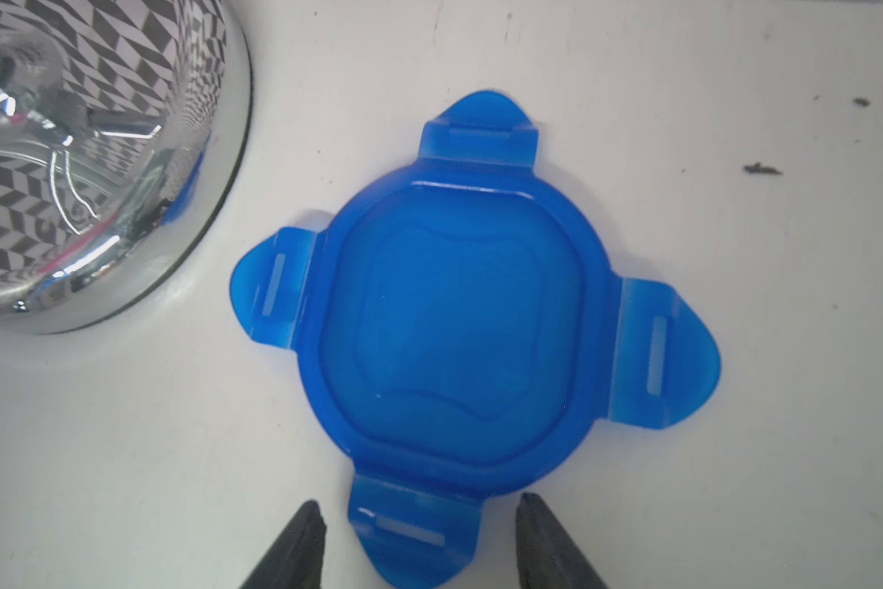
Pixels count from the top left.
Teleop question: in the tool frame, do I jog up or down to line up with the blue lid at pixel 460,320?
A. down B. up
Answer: B.
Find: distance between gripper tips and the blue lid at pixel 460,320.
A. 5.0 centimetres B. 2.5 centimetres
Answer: A.
